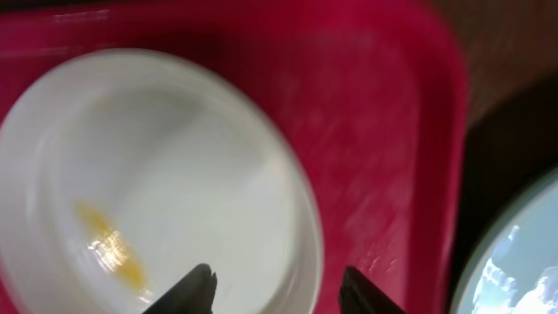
[request] Give me the in-plane correction for aiming the gripper at the tray near [382, 142].
[1] left by 5.1 centimetres / up by 2.2 centimetres [2] right by 5.1 centimetres / up by 2.2 centimetres [3] left by 5.1 centimetres / down by 2.2 centimetres [4] right by 5.1 centimetres / down by 2.2 centimetres
[reply] 2
